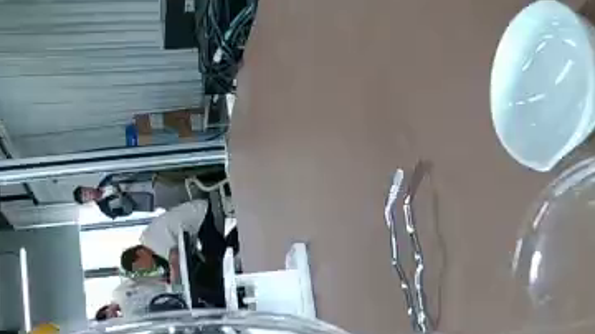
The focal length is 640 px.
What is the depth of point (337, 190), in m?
0.631
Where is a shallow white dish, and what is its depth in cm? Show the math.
Location: (552, 73)
Opposite edges: (512, 155), (582, 16)
Size in the image = √((582 - 512)² + (155 - 16)²) = 156 px
Actual size ≈ 6.4 cm
Depth = focal length · actual size / size in the image = 640 · 6.4 / 156 = 26.3 cm
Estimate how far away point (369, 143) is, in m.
0.530
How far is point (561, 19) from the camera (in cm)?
24.8
